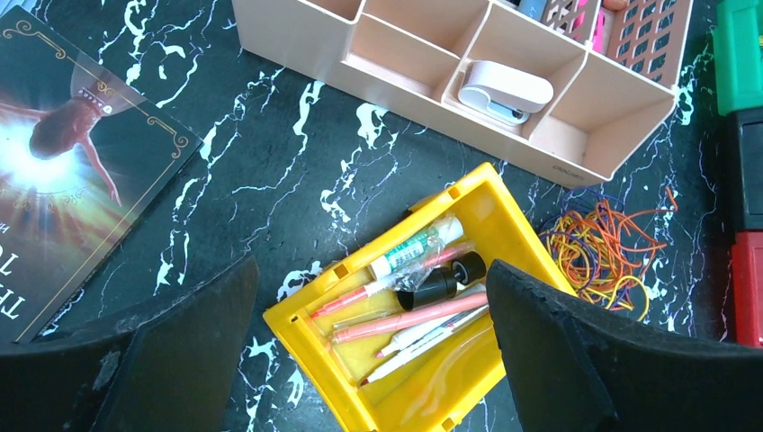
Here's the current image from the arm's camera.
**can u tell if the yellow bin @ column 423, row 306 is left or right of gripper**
Right

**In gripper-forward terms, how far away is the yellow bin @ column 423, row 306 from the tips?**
5.5 centimeters

